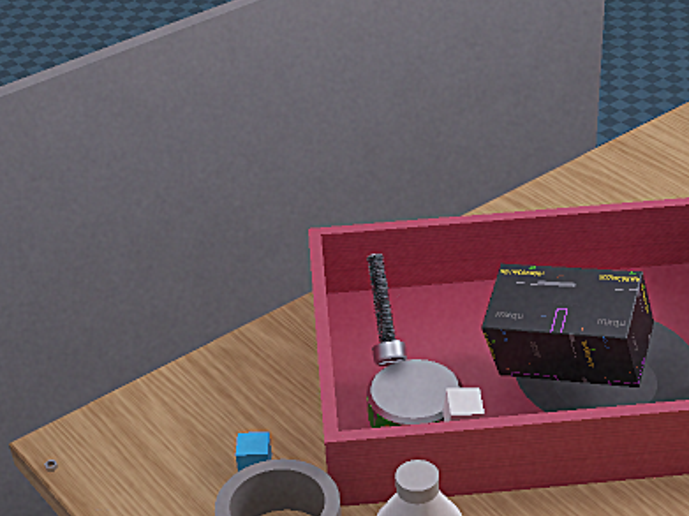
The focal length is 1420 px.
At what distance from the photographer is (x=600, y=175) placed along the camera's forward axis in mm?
1559

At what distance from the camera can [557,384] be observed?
127.6cm

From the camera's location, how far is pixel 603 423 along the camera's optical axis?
45.02 inches

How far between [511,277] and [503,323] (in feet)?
0.163

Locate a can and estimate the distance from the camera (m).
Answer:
(409, 393), 1.232 m

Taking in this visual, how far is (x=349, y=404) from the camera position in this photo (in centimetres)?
127.8

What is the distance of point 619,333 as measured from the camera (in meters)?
1.167

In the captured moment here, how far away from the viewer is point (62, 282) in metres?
1.682

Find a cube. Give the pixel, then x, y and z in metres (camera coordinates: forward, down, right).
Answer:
[462, 404], at (1.182, 0.122, 0.099)

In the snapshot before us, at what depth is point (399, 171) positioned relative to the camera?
76.87 inches

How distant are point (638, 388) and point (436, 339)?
0.652 ft

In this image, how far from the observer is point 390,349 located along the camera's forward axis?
1.258m

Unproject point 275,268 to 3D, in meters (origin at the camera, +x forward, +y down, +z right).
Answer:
(1.890, 0.014, -0.091)

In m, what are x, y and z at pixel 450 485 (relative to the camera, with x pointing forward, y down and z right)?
(1.174, 0.189, 0.088)
